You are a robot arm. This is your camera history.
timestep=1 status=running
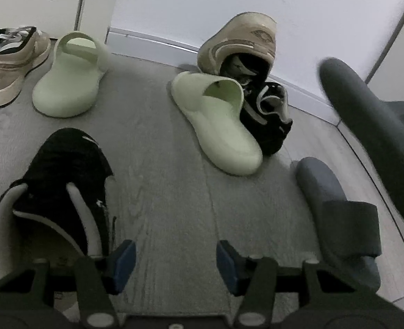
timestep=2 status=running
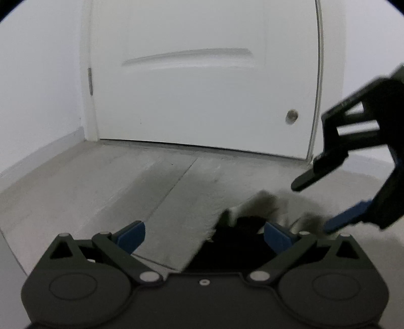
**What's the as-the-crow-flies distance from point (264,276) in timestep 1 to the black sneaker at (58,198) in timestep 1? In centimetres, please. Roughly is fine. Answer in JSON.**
{"value_cm": 13}

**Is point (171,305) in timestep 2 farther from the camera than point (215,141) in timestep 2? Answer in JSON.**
{"value": false}

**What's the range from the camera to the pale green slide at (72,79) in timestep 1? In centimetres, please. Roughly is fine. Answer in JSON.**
{"value_cm": 35}

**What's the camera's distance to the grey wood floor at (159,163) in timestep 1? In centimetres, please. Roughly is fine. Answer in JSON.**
{"value_cm": 33}

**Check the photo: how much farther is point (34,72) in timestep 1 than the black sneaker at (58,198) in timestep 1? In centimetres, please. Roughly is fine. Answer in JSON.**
{"value_cm": 23}

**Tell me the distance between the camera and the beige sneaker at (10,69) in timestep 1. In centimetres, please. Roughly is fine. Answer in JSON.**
{"value_cm": 27}

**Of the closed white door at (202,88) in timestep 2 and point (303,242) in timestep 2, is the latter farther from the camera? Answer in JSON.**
{"value": false}

